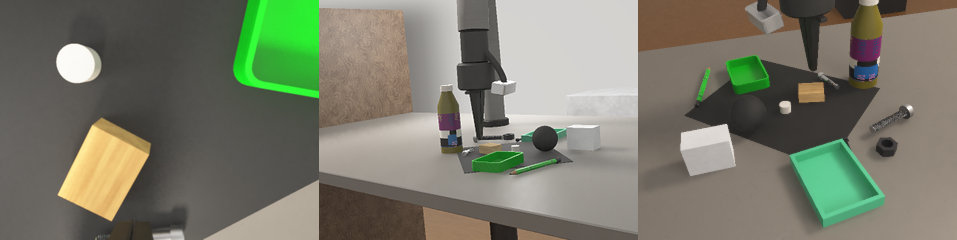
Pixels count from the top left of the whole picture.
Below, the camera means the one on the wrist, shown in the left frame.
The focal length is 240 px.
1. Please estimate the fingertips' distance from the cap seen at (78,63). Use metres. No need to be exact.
Distance is 0.08 metres.
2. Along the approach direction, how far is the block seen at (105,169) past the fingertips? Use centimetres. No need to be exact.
Approximately 2 centimetres.
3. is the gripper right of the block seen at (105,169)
yep
